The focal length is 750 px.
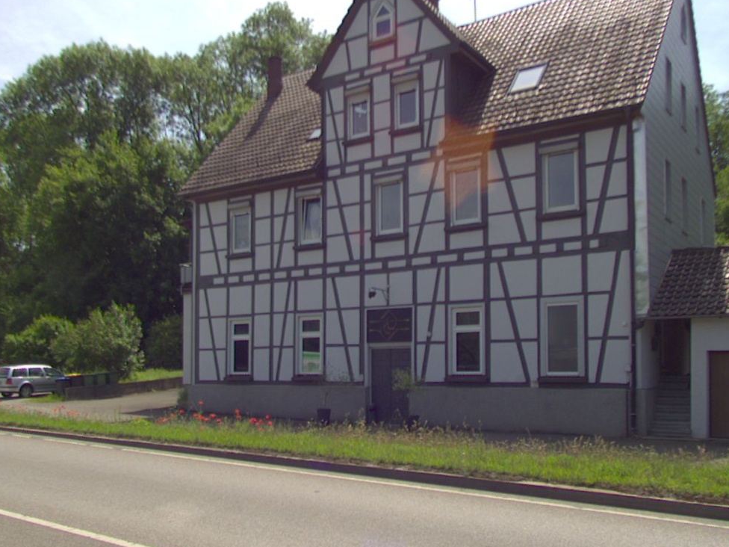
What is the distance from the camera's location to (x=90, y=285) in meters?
51.4

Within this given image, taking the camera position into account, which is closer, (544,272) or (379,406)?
(544,272)

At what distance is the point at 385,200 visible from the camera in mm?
25527

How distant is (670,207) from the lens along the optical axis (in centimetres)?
2232

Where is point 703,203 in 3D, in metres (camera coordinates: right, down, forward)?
(12.06, -2.38, 27.39)

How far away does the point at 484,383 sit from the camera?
21154 mm

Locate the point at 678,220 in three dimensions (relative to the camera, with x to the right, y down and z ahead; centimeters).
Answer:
(947, -154, 2316)

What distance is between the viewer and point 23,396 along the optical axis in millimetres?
33107

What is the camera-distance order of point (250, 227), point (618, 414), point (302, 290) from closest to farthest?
1. point (618, 414)
2. point (302, 290)
3. point (250, 227)

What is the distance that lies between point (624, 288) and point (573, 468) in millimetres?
12002

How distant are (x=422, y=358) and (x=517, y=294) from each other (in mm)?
3438

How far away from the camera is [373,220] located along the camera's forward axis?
23.9 m

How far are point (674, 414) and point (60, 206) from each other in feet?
154

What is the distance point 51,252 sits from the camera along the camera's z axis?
5276cm

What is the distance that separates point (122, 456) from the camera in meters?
11.2

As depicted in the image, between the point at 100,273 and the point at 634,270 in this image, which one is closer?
the point at 634,270

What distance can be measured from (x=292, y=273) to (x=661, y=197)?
11637mm

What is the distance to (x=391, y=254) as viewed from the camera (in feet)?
76.9

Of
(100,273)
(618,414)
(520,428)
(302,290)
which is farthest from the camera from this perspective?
(100,273)

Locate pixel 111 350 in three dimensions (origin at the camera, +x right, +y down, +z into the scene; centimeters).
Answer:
(-1192, 348, 3448)

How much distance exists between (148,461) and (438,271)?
43.2 ft

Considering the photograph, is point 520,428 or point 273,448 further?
point 520,428

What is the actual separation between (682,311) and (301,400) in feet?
39.2
